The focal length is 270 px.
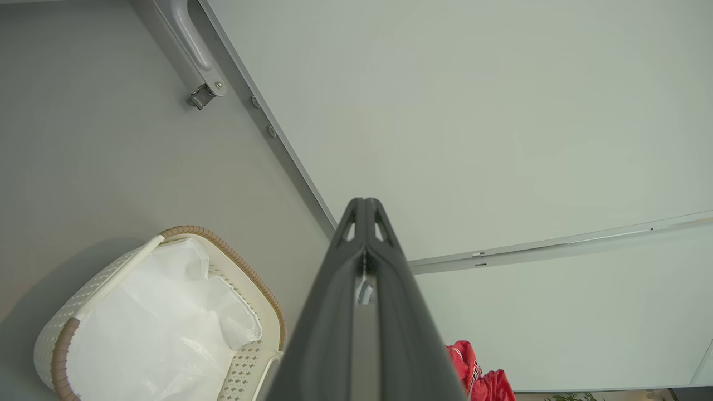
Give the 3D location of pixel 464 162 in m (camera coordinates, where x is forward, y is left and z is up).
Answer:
(0.706, -0.280, 0.074)

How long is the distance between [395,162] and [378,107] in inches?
6.18

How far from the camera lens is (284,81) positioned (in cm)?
66.8

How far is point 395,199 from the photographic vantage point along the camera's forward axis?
81.3 centimetres

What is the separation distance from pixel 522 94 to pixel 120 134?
788mm

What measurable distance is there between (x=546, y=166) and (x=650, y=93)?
23.8 cm

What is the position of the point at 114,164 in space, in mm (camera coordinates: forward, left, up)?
(435, 402, 44)

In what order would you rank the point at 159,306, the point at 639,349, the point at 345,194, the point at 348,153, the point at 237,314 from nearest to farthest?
1. the point at 159,306
2. the point at 237,314
3. the point at 348,153
4. the point at 345,194
5. the point at 639,349

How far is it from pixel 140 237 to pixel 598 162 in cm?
97.5

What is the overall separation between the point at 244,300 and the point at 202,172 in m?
0.291

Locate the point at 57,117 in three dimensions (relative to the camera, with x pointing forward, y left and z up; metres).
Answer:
(0.376, 0.445, 0.109)

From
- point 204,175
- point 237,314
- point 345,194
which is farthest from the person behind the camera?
point 345,194

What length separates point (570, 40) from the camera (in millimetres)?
507

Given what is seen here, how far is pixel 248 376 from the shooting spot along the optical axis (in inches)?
17.71

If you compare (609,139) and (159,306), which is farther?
(609,139)

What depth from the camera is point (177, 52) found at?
23.13 inches

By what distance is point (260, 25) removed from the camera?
1.981 ft

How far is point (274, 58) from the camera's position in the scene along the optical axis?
641 millimetres

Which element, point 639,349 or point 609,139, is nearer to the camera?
point 609,139

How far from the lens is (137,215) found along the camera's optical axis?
1.479 feet

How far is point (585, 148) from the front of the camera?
24.47 inches

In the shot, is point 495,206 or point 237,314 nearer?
point 237,314

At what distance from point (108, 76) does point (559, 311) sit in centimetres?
142.5
